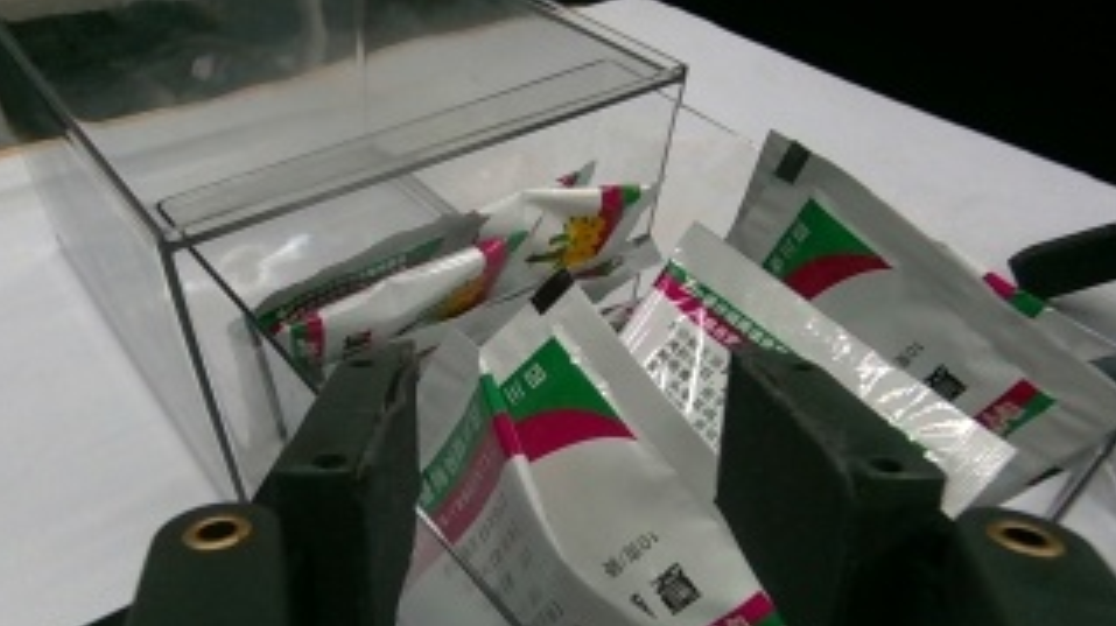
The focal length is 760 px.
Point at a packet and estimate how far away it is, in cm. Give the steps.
Location: (820, 229)
Endpoints: (753, 179), (1094, 446)
Apparent size = sqrt((1094 - 753)**2 + (446 - 179)**2) = 433 px
Real size ~ 9.0 cm
Depth = focal length * real size / apparent size = 760 * 9.0 / 433 = 15.8 cm
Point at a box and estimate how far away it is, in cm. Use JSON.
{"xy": [278, 99], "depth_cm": 34.4}
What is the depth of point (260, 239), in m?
0.159
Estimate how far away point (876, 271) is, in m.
0.165
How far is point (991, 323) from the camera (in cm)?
15.2
